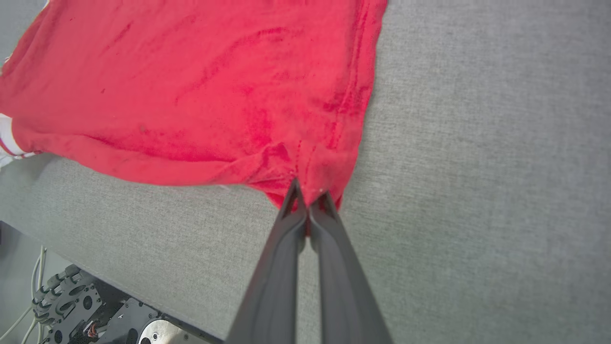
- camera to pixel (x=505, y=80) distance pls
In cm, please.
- Roughly 13.3 cm.
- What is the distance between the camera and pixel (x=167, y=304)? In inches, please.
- 6.7 in.
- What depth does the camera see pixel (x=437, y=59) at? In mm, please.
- The camera is 144 mm from pixel (x=437, y=59).
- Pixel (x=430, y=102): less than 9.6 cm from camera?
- No.
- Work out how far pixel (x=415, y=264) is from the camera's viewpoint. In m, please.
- I'd say 0.131 m.
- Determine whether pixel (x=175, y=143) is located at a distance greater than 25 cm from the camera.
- No.
